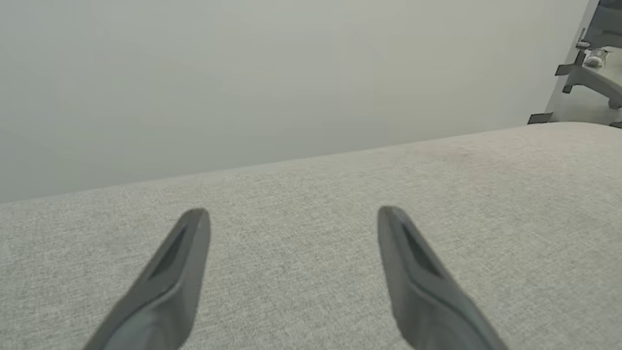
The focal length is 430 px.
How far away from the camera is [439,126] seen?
66.8 centimetres

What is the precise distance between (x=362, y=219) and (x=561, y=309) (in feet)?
0.353

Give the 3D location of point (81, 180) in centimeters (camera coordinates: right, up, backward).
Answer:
(-25.7, -0.5, -45.3)

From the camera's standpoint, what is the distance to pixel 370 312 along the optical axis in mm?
184

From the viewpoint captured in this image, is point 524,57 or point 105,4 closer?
point 105,4

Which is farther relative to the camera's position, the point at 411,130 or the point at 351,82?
the point at 411,130

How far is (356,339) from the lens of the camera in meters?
0.170

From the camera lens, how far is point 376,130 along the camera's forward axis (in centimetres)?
61.4

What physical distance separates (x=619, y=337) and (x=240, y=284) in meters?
0.172

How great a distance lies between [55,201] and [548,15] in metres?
0.704

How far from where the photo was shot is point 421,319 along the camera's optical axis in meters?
0.081

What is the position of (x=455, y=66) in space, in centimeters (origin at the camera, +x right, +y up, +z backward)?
(20.4, 15.4, -62.3)

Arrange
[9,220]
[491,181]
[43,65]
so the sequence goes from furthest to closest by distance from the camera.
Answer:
[43,65], [491,181], [9,220]

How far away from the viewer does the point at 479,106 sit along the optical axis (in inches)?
27.08

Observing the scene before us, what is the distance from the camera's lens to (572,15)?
681 millimetres

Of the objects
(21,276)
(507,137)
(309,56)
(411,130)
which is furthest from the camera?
(411,130)

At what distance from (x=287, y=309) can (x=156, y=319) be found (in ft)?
0.368

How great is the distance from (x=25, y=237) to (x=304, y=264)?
144mm

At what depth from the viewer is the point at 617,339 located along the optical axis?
192 millimetres

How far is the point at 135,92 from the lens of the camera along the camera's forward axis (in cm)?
43.8

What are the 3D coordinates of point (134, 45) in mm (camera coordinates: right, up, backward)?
(-178, 131, -417)

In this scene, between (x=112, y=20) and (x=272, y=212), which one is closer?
(x=272, y=212)

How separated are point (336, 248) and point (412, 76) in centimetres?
43.0
